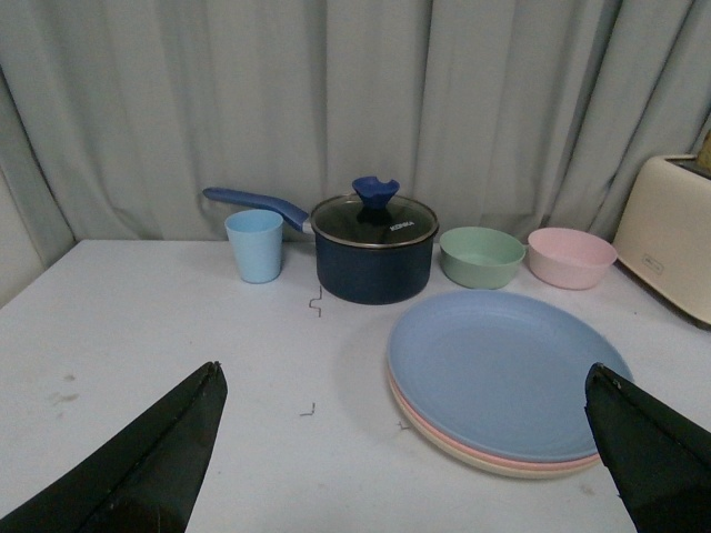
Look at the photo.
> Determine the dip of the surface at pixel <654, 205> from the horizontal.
Approx. 87 deg
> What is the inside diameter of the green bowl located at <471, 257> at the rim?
Approx. 110 mm
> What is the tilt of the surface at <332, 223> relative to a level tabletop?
Approx. 6 deg
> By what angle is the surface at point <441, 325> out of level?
Approx. 32 deg
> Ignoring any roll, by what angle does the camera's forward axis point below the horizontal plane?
Approx. 29 deg
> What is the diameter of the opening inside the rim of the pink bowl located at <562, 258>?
Approx. 112 mm
